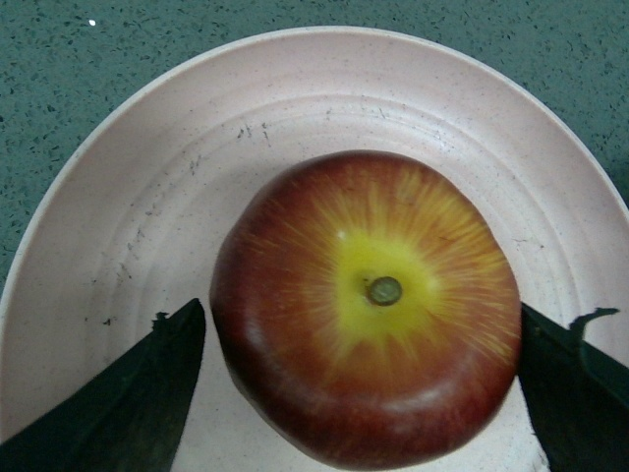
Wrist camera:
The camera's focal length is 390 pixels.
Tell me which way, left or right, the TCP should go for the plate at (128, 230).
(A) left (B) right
A
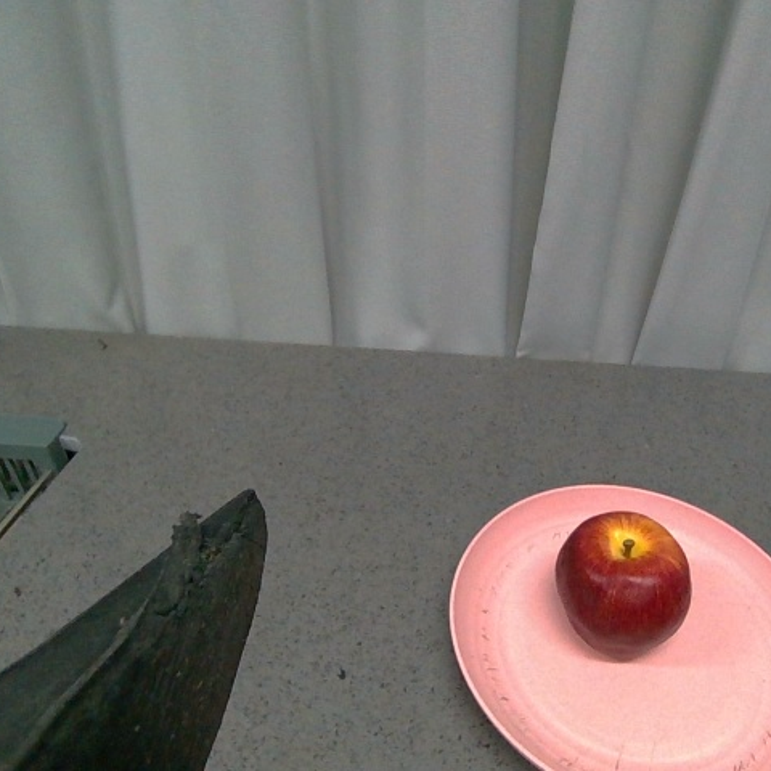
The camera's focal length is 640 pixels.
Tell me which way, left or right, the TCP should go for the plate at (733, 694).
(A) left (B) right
B
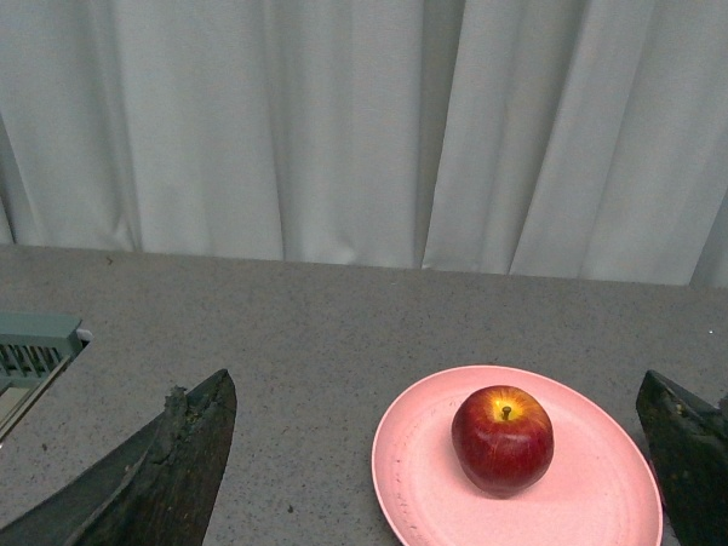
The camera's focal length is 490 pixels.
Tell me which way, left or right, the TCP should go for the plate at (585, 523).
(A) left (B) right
B
